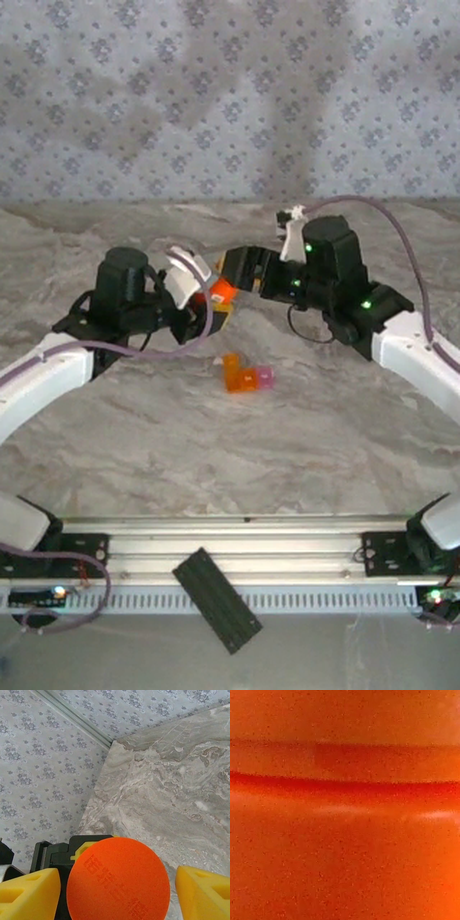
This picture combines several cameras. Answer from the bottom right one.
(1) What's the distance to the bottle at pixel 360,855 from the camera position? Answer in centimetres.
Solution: Somewhere near 4.6 cm.
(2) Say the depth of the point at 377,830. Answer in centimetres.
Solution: Roughly 4.6 cm from the viewpoint.
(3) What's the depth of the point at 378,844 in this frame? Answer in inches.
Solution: 1.8 in from the camera.
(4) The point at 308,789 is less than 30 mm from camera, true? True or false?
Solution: False.
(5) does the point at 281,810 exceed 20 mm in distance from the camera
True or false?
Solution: True.
